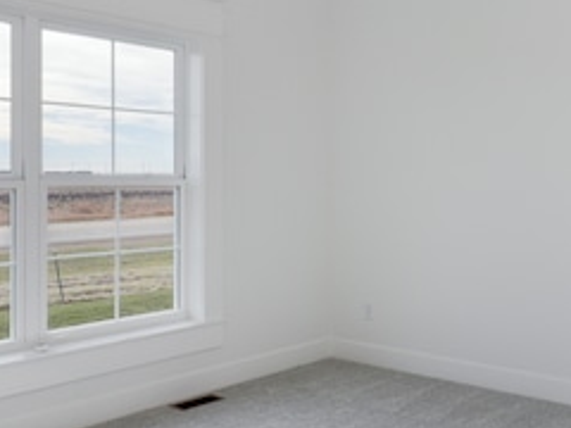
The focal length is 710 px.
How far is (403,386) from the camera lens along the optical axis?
4.36 m

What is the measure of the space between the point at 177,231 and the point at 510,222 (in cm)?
200

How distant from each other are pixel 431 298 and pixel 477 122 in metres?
1.19

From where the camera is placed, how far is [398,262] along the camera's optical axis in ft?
15.6

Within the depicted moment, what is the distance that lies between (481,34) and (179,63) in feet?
6.02

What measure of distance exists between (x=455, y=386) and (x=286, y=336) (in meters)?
1.22

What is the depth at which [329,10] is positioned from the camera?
5.13 meters

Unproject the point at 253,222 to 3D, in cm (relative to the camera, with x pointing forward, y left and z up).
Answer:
(469, 18, -5)

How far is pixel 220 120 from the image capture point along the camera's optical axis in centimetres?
447

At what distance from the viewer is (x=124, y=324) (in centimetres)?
419

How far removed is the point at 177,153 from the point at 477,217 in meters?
1.86

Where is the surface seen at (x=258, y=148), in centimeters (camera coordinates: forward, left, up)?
(471, 15, 43)

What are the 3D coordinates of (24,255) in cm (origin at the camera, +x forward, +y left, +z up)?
(377, 124, -20)

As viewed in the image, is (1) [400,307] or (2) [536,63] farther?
(1) [400,307]

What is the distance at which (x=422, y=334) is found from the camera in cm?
463

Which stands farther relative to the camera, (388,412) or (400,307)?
(400,307)

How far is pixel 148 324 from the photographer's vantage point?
4305 millimetres

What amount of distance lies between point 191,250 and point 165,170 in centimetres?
50

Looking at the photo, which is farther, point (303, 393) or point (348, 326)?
point (348, 326)

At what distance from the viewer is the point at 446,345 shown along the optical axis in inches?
177

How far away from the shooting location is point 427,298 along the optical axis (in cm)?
460
